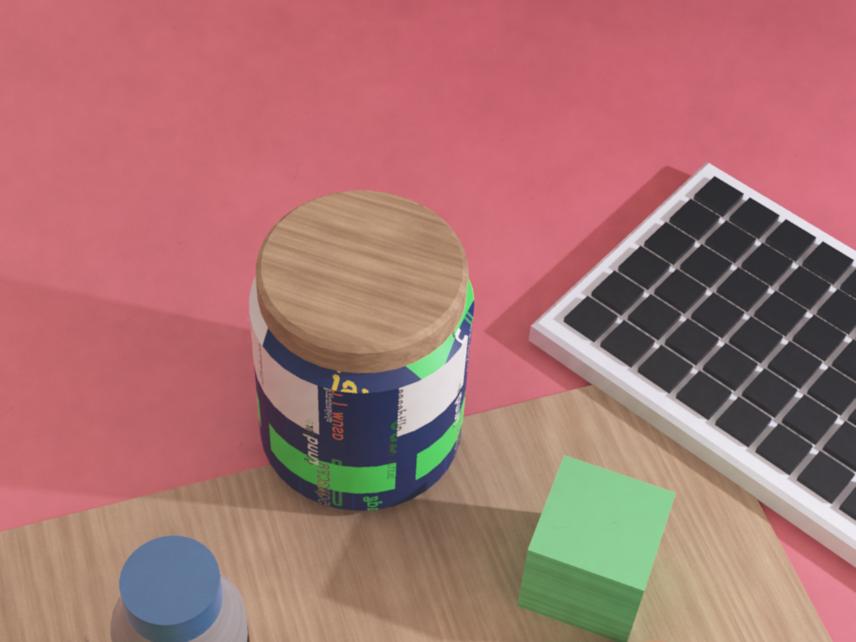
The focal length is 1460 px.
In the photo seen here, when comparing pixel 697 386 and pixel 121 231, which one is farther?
pixel 121 231

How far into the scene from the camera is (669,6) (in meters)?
0.76

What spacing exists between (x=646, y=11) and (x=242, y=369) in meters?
0.30

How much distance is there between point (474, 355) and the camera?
0.61m

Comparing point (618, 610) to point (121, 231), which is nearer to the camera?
point (618, 610)

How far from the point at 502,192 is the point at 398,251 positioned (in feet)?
0.57

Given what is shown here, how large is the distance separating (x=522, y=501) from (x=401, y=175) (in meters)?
0.18

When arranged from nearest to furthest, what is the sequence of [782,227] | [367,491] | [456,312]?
[456,312]
[367,491]
[782,227]

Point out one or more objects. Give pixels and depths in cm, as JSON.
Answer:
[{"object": "block", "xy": [594, 549], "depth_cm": 50.7}]

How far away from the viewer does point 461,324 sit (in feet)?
1.67

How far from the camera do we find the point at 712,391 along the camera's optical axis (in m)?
0.58

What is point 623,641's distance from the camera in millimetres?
530

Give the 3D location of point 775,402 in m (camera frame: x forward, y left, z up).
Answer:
(0.583, -0.139, -0.033)

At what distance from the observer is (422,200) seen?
665 mm

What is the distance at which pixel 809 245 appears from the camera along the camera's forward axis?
63.5 centimetres

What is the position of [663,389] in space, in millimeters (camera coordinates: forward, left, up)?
(587, -95, -27)

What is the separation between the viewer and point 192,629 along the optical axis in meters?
0.44

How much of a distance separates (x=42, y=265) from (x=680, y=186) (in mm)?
290
